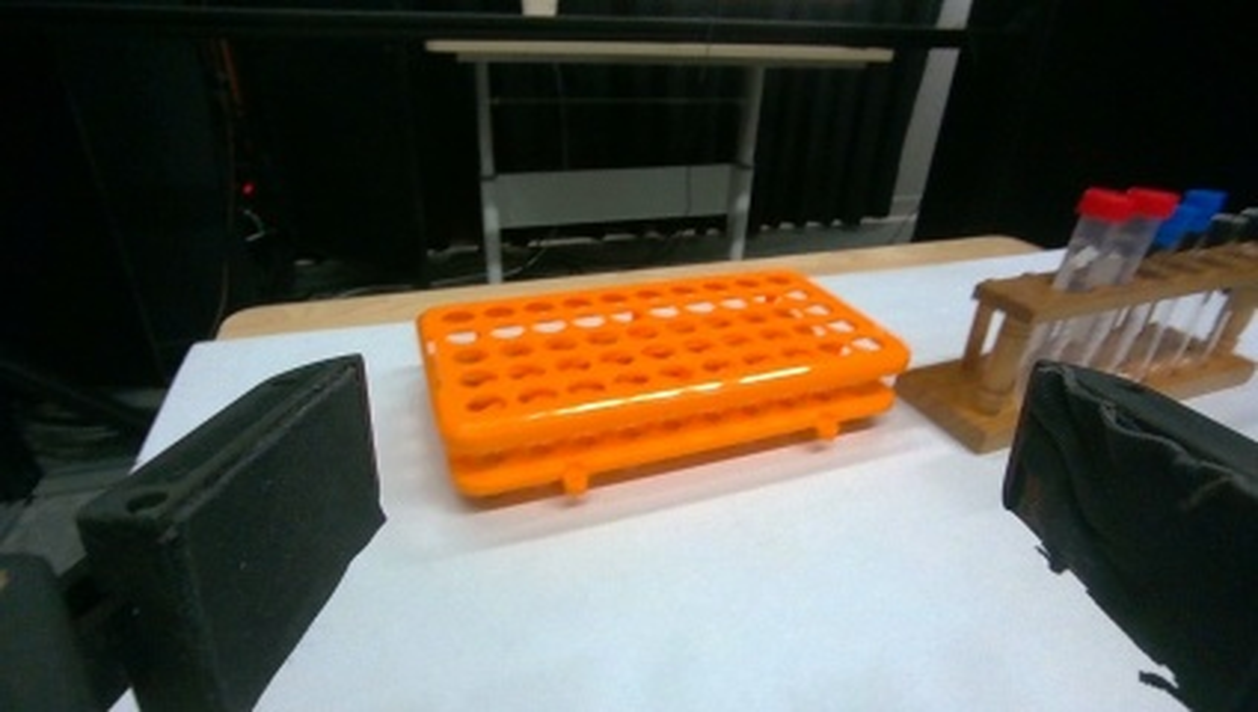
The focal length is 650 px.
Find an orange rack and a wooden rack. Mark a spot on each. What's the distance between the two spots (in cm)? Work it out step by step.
Orange rack: at (591, 381), depth ≈ 30.3 cm
Wooden rack: at (1185, 363), depth ≈ 41.0 cm
Gap across the image ≈ 37.5 cm
Depth gap = 41.0 − 30.3 = 10.7 cm
Distance = √(gap across the image² + depth gap²) = √(37.5² + 10.7²) = 39.0 cm
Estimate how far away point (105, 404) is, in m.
1.20
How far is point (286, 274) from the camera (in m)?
1.84
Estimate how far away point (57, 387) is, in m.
1.14
